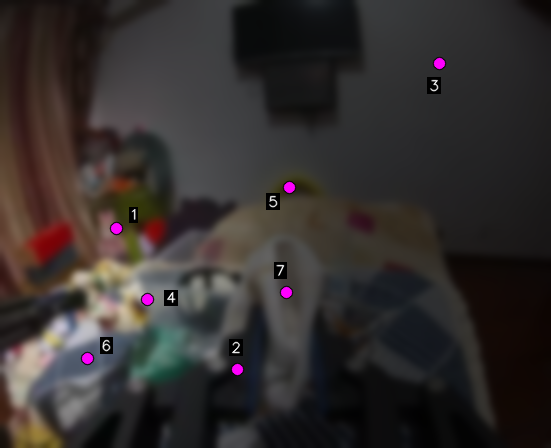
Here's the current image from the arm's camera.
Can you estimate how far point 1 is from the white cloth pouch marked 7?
1188 mm
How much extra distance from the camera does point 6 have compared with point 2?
180 mm
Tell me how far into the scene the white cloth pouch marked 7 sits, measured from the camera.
113 mm
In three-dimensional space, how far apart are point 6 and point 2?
328 mm
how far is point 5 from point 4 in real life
1409 mm
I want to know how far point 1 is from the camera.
1051 mm
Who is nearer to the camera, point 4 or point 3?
Point 4
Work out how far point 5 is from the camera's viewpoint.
1634 mm
